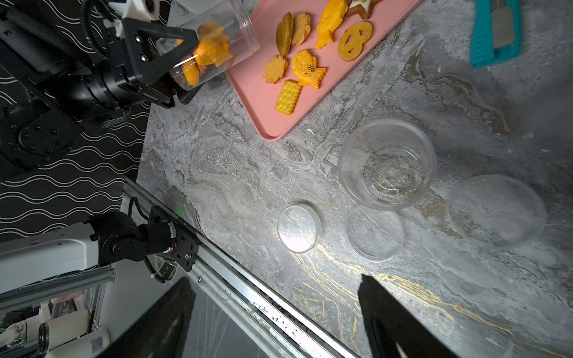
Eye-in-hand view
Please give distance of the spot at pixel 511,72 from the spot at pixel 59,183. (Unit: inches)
34.5
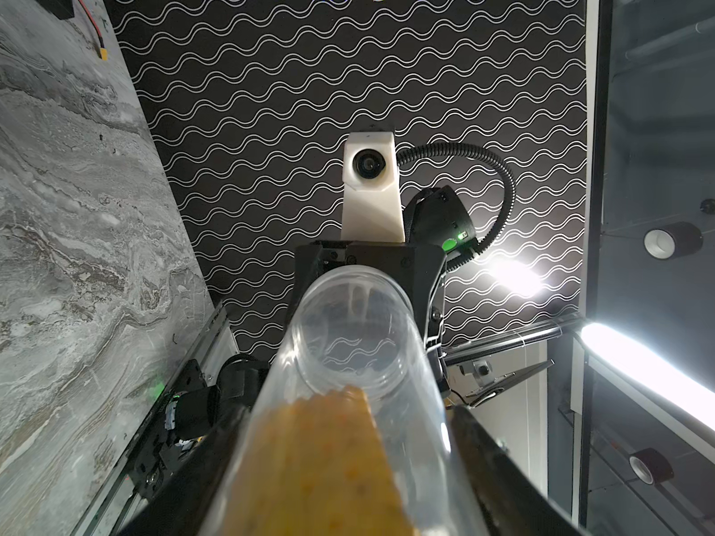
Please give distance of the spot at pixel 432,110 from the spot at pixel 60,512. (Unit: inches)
30.5
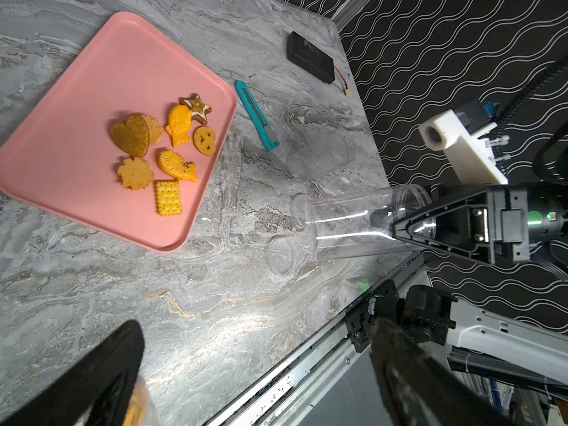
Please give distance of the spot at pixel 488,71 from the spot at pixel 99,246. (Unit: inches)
32.8
